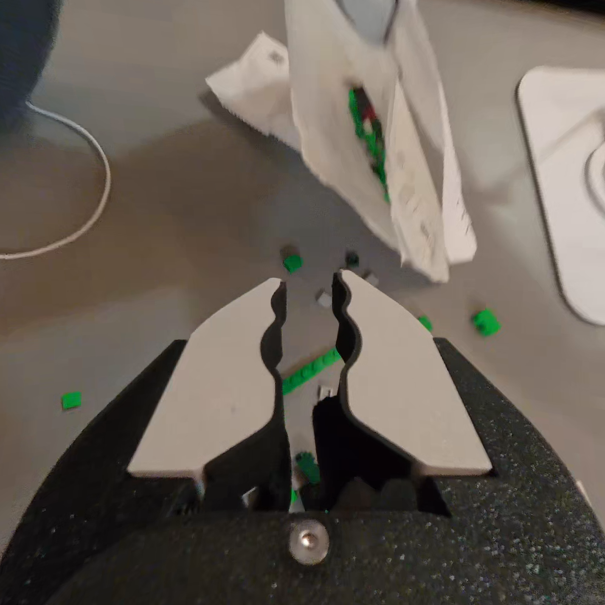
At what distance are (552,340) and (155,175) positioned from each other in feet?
0.991

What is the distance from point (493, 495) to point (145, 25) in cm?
35.5

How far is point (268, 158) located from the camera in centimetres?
25.1

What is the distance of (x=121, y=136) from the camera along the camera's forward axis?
24.3 centimetres

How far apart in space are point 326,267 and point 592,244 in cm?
20.9

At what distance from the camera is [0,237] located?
21.9cm

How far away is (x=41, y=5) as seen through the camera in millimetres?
172

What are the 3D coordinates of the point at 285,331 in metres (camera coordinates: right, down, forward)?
(-0.011, 0.019, 0.223)

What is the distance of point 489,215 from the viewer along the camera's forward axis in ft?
0.845

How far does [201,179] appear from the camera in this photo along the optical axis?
24.1cm

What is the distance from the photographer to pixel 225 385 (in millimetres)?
81

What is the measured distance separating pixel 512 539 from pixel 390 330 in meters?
0.053

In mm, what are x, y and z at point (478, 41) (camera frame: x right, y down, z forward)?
(156, -230, 298)

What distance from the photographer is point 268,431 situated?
0.070 metres

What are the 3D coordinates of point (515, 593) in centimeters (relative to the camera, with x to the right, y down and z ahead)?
(2.8, 3.8, 4.3)

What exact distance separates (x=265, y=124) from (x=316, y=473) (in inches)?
9.33

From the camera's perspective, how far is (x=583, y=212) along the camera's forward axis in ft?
0.863

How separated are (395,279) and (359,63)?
13.2 cm
